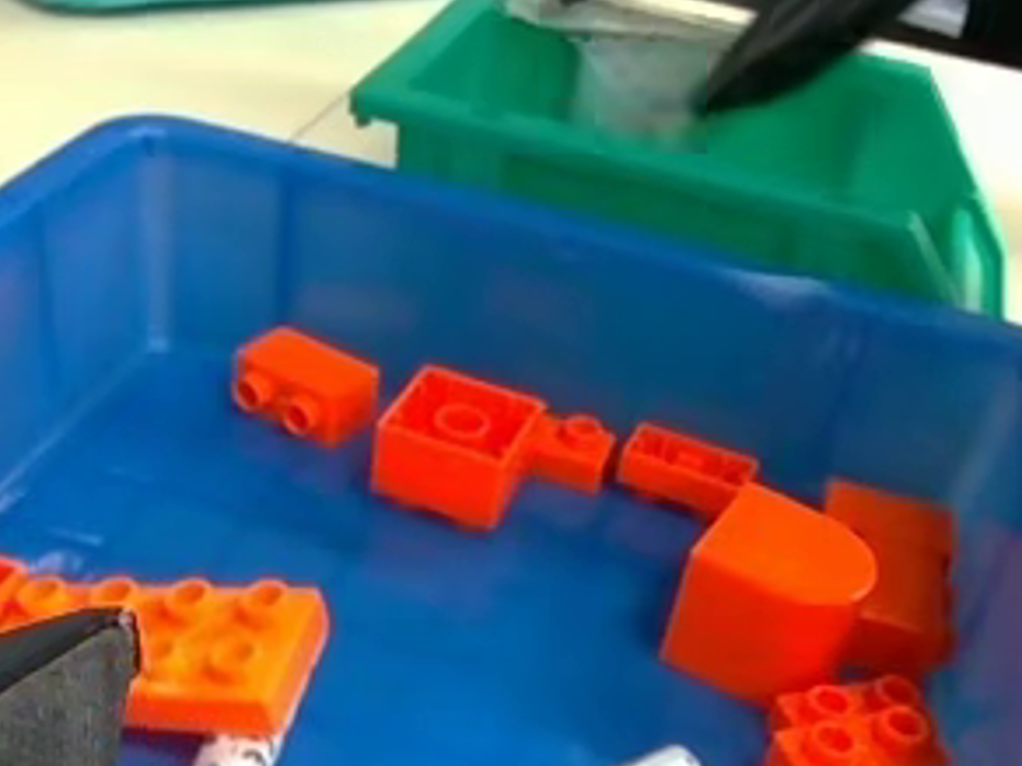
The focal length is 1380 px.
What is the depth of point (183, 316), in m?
0.353
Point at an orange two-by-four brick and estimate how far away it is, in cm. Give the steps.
Position in the image: (309, 386)
Edges: (285, 427), (324, 344)
Size in pixels = √((324 - 285)² + (427 - 344)²) = 92 px
Physical size ≈ 2.3 cm
Distance = focal length × physical size / size in pixels = 1380 × 2.3 / 92 = 34.5 cm
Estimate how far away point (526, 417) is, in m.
0.322
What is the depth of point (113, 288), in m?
0.333
